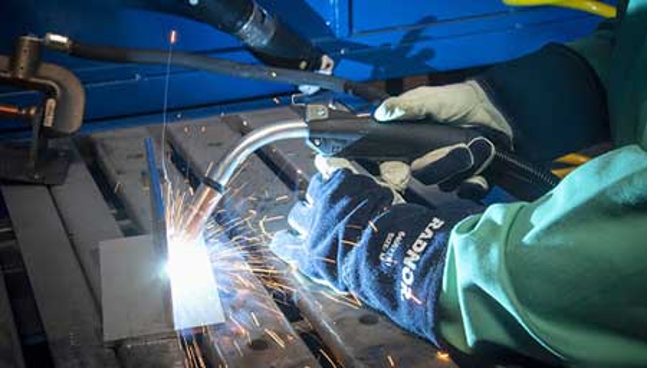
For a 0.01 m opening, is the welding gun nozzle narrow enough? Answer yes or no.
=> No.
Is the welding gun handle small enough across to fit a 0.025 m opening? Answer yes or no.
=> No.
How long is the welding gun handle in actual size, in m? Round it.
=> 0.2 m.
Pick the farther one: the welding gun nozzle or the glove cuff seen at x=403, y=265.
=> The welding gun nozzle.
